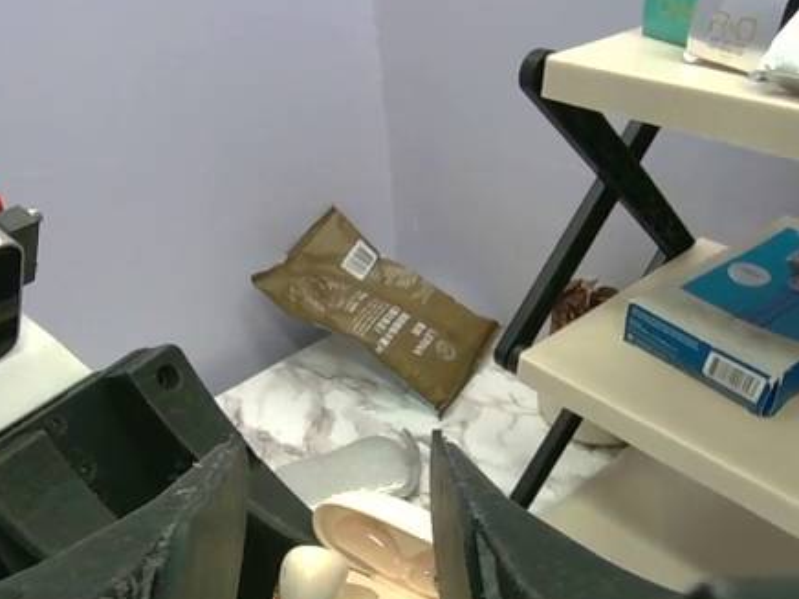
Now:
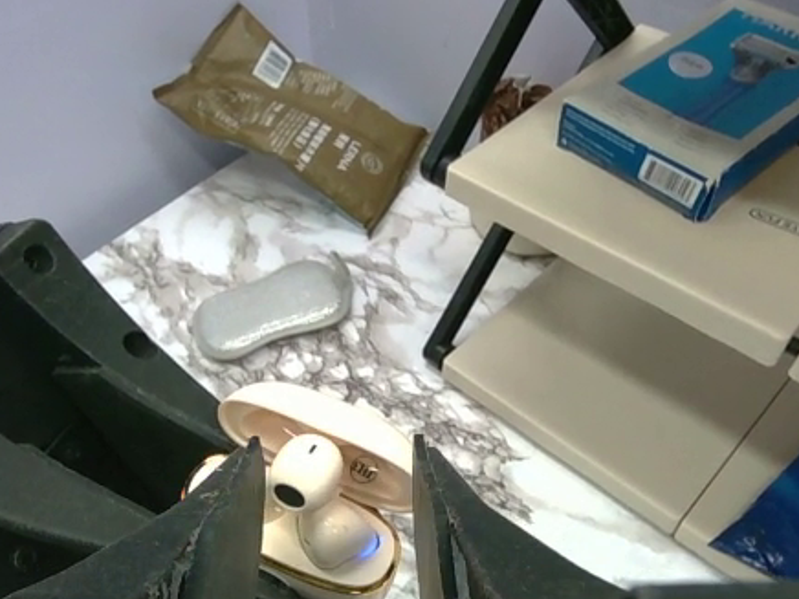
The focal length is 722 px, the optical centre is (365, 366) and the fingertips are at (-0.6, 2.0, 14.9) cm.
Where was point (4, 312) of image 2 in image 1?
[134, 420]
